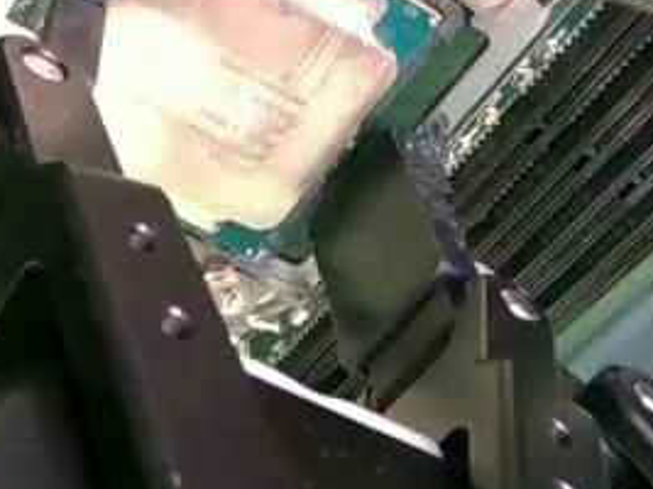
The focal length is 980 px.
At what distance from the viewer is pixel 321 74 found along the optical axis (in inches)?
5.69

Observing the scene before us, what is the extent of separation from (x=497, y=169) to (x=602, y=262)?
3.0cm

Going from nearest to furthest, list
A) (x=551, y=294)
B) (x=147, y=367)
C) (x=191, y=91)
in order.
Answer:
(x=147, y=367)
(x=191, y=91)
(x=551, y=294)

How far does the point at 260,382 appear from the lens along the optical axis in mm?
87

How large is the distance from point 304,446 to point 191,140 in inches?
2.91

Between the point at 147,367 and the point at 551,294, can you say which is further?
the point at 551,294

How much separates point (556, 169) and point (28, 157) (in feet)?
0.33

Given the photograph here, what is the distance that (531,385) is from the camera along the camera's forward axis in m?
0.11

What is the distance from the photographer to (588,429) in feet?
0.35

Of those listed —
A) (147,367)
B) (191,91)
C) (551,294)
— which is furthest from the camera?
(551,294)

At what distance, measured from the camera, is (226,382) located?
76 mm

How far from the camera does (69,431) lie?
7.1cm

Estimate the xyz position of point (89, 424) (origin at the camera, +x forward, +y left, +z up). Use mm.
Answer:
(72, 18, -13)

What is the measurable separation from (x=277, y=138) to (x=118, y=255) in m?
0.07

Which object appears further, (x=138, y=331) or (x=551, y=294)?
(x=551, y=294)

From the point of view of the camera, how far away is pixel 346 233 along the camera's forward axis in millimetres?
151

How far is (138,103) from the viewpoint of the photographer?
5.66 inches

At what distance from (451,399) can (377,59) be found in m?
0.06

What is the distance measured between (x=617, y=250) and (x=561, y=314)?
16 millimetres

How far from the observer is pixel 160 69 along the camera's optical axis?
140 mm

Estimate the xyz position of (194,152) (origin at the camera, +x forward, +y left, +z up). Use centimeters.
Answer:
(15.0, 2.1, 1.4)

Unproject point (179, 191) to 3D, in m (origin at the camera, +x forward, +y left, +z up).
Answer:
(0.155, 0.024, 0.008)

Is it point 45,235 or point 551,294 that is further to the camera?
point 551,294
